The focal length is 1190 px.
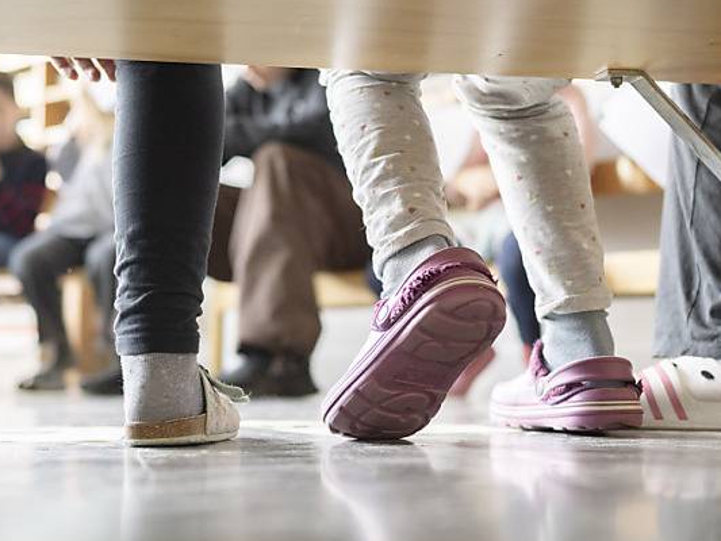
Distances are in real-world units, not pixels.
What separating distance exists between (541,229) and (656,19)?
275 millimetres

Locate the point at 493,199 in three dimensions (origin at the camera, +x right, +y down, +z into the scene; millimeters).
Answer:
(314, -169, 2812)

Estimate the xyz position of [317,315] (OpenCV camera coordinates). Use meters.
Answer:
(-0.10, 0.10, 2.68)

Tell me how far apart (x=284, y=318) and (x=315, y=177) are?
1.25 ft

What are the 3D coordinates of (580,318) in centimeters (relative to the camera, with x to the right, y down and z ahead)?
(20, 4, 106)

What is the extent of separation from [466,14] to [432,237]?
204 mm

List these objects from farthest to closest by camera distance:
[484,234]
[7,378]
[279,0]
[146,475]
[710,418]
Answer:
[7,378] → [484,234] → [710,418] → [279,0] → [146,475]

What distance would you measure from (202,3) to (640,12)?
30cm

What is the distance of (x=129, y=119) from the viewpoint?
90 centimetres

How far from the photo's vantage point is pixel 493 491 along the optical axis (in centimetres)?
58

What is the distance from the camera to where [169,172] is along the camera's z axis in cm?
89

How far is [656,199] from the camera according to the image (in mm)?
2863

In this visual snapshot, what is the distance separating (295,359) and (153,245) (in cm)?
174

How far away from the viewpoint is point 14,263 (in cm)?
349

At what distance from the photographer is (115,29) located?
0.86 metres

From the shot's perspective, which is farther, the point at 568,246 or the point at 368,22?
the point at 568,246

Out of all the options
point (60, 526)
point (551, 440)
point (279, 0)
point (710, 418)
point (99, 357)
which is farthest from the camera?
point (99, 357)

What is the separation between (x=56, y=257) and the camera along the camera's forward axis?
11.4 feet

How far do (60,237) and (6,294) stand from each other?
3.42 feet

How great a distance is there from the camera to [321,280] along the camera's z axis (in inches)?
113

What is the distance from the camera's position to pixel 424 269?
0.90m

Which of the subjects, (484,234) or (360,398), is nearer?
(360,398)
